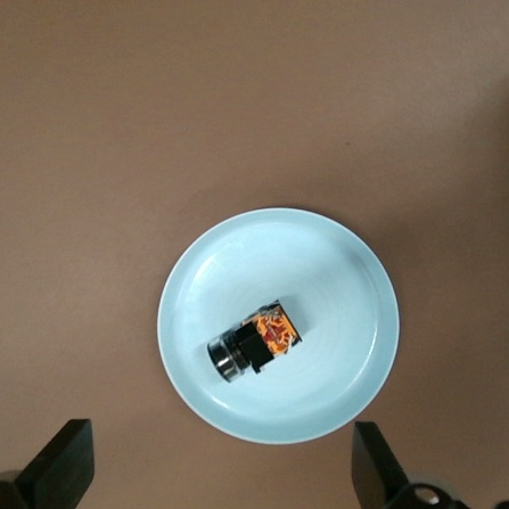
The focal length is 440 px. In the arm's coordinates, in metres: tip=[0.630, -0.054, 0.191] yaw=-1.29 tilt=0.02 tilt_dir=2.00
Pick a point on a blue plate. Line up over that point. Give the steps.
Blue plate: pixel (294, 256)
Where the gripper would land: (241, 341)
Offset right in the image ≈ 0.041 m
Offset up in the image ≈ 0.062 m
Image right, in the arm's axes = (cos(yaw), sin(yaw)) = (cos(-1.29), sin(-1.29)) = (0.277, -0.961)
Image up, in the arm's axes = (-sin(yaw), cos(yaw)) = (0.961, 0.277)
Move = offset right * image right + offset up * image up = 0.041 * (0.277, -0.961) + 0.062 * (0.961, 0.277) = (0.071, -0.022) m
Target = tip + move = (0.630, -0.054) + (0.071, -0.022) = (0.701, -0.076) m
Length of the move = sqrt(0.071^2 + (-0.022)^2) = 0.074 m
Lined up to begin with (within 0.02 m)? 0.074 >= 0.02, so no
